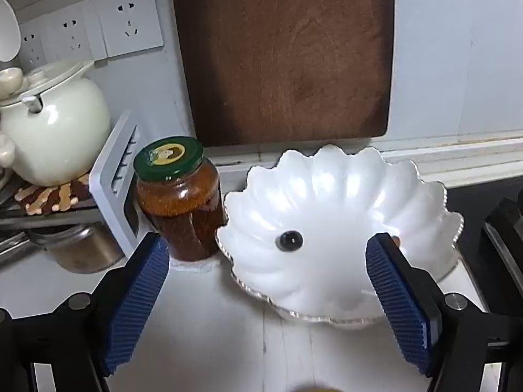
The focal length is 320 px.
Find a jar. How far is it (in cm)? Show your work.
Pixel: (178, 185)
Edge pixels: (138, 204), (219, 195)
Size in pixels = sqrt((219 - 138)^2 + (204 - 195)^2) = 81 px
Real size ≈ 9.3 cm
Distance = focal length * real size / size in pixels = 320 * 9.3 / 81 = 36.7 cm
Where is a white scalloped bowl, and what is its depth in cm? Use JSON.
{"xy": [333, 197], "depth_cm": 45.7}
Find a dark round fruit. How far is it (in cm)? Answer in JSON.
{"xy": [289, 241], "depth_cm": 37.8}
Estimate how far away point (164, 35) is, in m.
0.39
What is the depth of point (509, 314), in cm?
25.5
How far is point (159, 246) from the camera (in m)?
0.10
